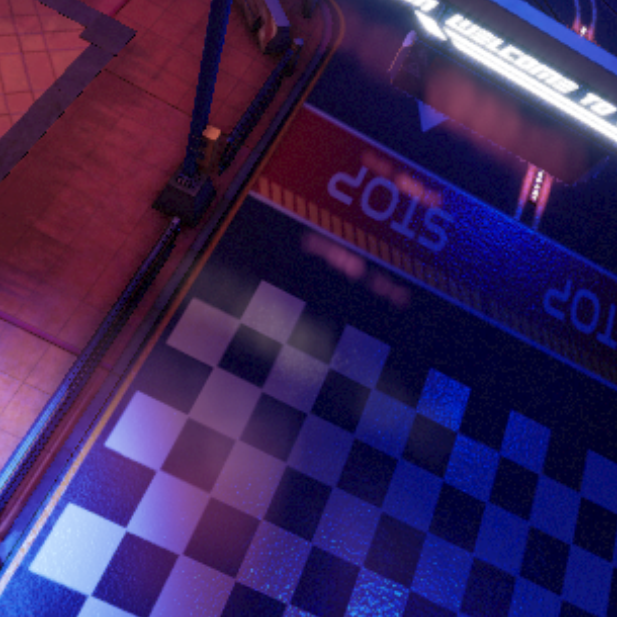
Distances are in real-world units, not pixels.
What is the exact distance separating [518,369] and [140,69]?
974cm

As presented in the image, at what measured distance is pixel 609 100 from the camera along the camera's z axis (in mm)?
6123

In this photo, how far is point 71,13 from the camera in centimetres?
1290

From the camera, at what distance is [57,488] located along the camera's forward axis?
10.6 m

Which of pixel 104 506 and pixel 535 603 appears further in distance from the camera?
pixel 535 603

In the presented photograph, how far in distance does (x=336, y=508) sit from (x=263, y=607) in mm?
1784

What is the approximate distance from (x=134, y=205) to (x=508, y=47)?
7840 mm

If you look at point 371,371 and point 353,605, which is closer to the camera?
point 353,605

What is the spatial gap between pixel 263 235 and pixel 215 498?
471 cm

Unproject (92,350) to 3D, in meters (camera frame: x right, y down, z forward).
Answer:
(-3.03, 0.52, 9.86)

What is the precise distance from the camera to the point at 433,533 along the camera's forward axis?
11691 millimetres

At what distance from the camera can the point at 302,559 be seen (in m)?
11.1

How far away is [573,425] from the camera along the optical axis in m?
13.0

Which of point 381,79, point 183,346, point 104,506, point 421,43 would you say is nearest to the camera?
point 421,43

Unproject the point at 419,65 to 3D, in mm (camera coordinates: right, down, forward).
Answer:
(1240, -2701, 6778)

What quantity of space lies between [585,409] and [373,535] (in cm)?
517

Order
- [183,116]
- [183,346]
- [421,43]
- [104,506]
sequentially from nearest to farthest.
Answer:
[421,43] < [104,506] < [183,346] < [183,116]

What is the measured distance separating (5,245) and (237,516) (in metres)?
5.82

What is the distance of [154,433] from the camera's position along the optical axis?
1113 centimetres

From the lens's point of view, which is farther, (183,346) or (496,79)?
(183,346)

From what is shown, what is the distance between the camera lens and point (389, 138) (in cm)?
1411

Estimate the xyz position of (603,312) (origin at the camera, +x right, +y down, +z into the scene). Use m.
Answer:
(6.67, 0.06, 14.04)

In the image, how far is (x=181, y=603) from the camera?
414 inches
